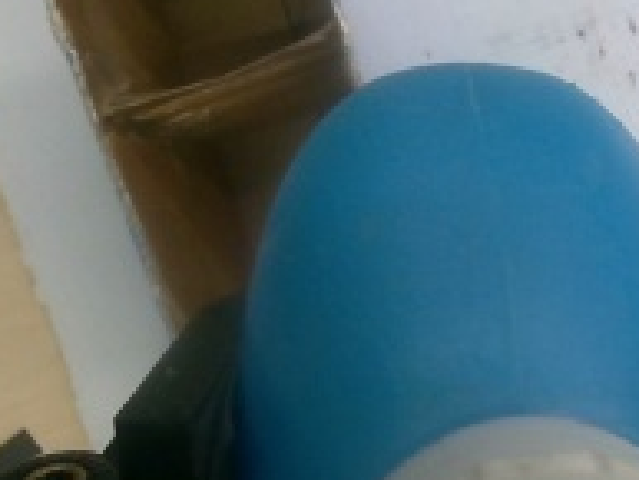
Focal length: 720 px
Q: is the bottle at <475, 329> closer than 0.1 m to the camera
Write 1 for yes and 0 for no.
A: 1
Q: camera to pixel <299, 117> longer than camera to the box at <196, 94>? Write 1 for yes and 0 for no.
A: 1
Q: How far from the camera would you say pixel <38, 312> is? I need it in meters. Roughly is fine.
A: 0.48
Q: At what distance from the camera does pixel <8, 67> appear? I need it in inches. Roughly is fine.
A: 18
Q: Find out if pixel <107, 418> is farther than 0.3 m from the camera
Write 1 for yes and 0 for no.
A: 1
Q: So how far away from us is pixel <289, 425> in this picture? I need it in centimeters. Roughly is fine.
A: 8
